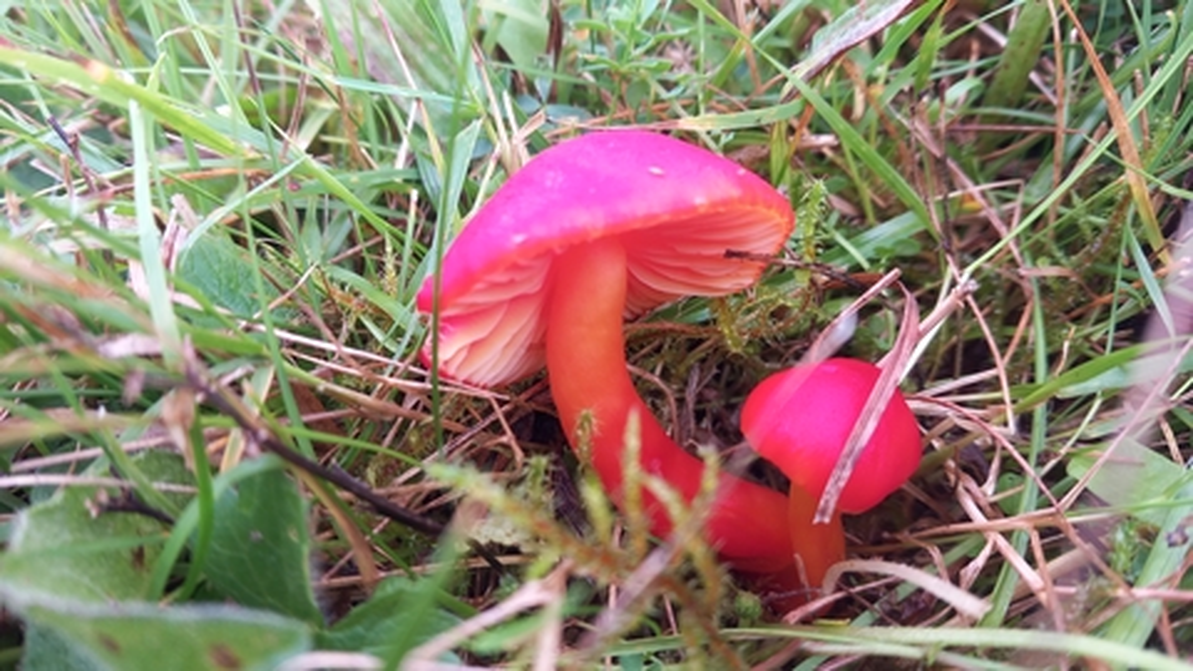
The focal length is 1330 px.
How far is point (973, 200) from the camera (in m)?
0.217
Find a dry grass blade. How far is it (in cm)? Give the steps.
Position in the image: (873, 406)
Opposite edges: (821, 523), (915, 304)
Size in pixels = sqrt((915 - 821)**2 + (523 - 304)**2) = 238 px
Real size ~ 3.1 cm
Distance = focal length * real size / size in pixels = 1330 * 3.1 / 238 = 17.3 cm
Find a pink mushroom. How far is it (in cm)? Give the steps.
Position in the image: (607, 277)
Opposite edges: (553, 147), (736, 565)
Size in pixels = sqrt((736 - 553)**2 + (565 - 147)**2) = 456 px
Real size ~ 5.9 cm
Distance = focal length * real size / size in pixels = 1330 * 5.9 / 456 = 17.2 cm
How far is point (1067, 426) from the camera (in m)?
0.191
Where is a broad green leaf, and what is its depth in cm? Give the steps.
Position in the image: (264, 547)
Opposite edges: (249, 478), (277, 612)
Size in pixels = sqrt((277 - 249)**2 + (612 - 478)**2) = 137 px
Real size ~ 1.6 cm
Distance = focal length * real size / size in pixels = 1330 * 1.6 / 137 = 15.5 cm
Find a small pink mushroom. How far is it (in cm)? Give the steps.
Position in the image: (816, 446)
Opposite edges: (818, 587), (826, 361)
Size in pixels = sqrt((826 - 818)**2 + (587 - 361)**2) = 226 px
Real size ~ 2.9 cm
Distance = focal length * real size / size in pixels = 1330 * 2.9 / 226 = 17.1 cm
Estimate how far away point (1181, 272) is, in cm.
18.8
